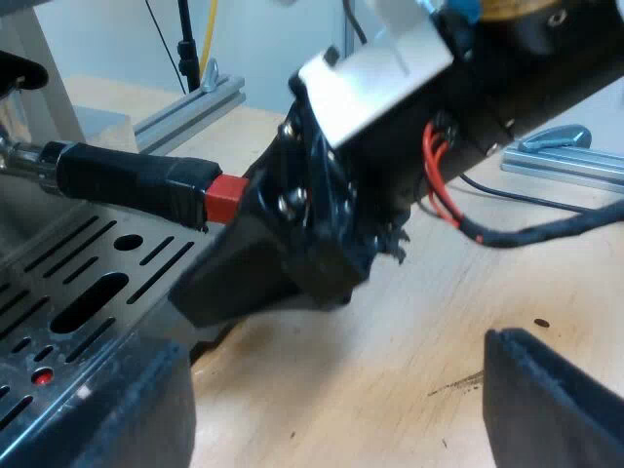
As for the spot at pixel (373, 122) and the wooden table at (409, 331), the farther away is the wooden table at (409, 331).
Going straight from the spot at pixel (18, 446) to the wooden table at (409, 331) covers 9 inches.
Measured from the camera, the spot at pixel (466, 289) is 17 inches away.
Straight-line distance, the spot at pixel (219, 367) to the spot at pixel (3, 328): 5 inches.
The spot at pixel (222, 299) lies at roughly 10 inches from the camera.
Looking at the spot at pixel (219, 367) and the spot at pixel (18, 446), what sits nearer the lens is the spot at pixel (18, 446).
Seen from the camera, the spot at pixel (3, 328) lies at a depth of 13 inches.
The distance from the camera to the spot at pixel (319, 241) is 7 inches.
